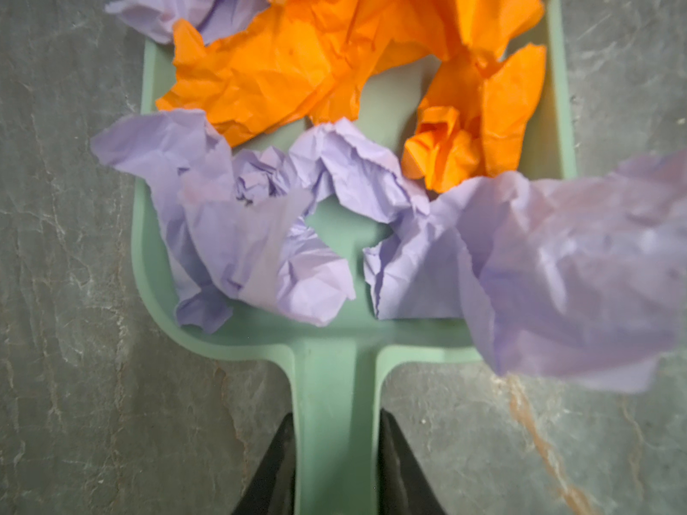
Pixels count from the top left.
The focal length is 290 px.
Between the surface at <26, 64> and the surface at <330, 487>, the object deeper in the scene is the surface at <26, 64>.
Between the surface at <328, 244> and the surface at <365, 355>, the object deeper in the scene is the surface at <328, 244>.
The distance separating the surface at <365, 355> and the surface at <629, 88> is roughly thirteen centimetres.
The distance between the lens and the surface at <629, 88> is eleven centimetres.
Looking through the camera, the surface at <237, 118> is about ten centimetres away.
The distance of the surface at <244, 154> from the surface at <328, 244> is about four centimetres.
In this image, the depth of the surface at <244, 154> is roughly ten centimetres.
